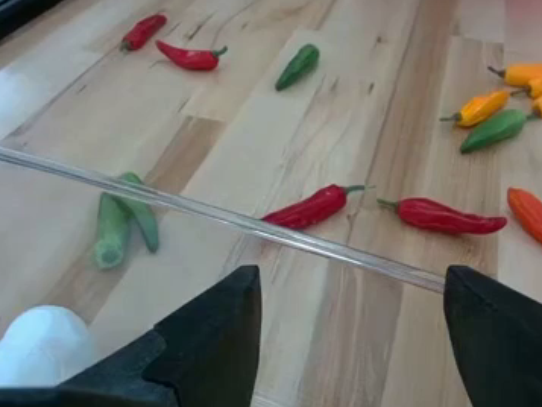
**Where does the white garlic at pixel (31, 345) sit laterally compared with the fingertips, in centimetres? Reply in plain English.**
Best guess: 9.6 cm to the left.

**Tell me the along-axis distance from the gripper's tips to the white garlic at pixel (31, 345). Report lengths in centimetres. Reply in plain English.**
It's 3.0 cm.

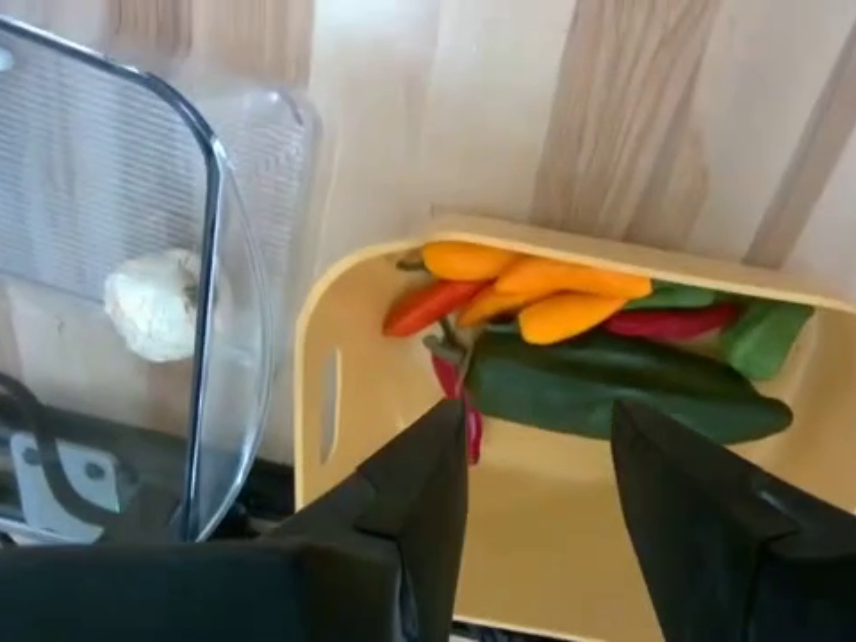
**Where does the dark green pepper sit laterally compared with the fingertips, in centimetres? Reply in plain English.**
Best guess: 4.2 cm to the right.

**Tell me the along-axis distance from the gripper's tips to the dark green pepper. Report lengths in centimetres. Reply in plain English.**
It's 10.5 cm.

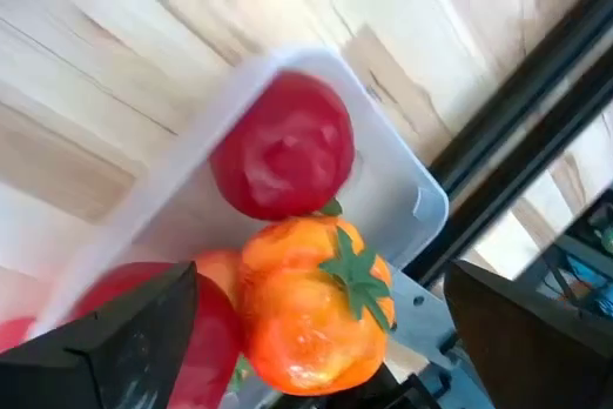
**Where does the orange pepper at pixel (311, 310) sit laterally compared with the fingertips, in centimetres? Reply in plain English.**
Best guess: 0.1 cm to the left.

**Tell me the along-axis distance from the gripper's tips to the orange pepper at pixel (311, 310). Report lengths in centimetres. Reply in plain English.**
It's 2.3 cm.

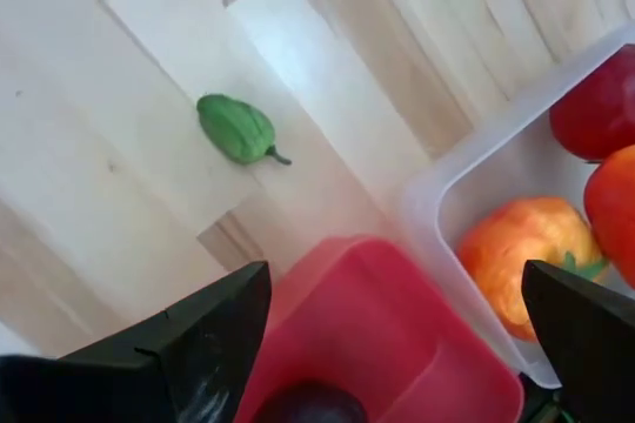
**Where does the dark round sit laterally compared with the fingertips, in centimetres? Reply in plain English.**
Best guess: 3.5 cm to the left.

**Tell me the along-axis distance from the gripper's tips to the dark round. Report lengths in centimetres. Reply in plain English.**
It's 4.1 cm.

